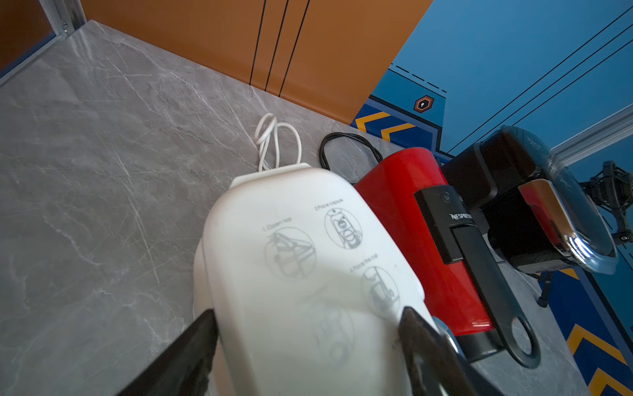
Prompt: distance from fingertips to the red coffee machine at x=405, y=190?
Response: Close to 19.4 centimeters.

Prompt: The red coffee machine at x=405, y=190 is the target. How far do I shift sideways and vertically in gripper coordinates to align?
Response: Move 10.8 centimeters right and 2.0 centimeters down.

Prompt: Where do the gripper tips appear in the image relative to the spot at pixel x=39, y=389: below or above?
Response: In the image, the gripper tips are above the spot at pixel x=39, y=389.

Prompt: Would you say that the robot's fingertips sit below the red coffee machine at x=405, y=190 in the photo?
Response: Yes.

